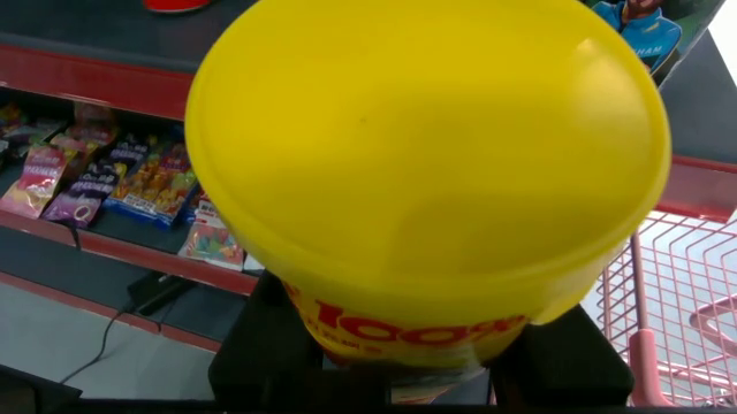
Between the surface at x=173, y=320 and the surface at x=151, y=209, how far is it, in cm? About 48.5 centimeters, straight-line.
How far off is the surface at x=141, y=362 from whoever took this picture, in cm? The depth is 107.7 centimeters.
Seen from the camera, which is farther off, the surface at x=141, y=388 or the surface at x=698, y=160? Looks like the surface at x=141, y=388.
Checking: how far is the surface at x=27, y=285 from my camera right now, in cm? It's roughly 117.2 centimeters from the lens.
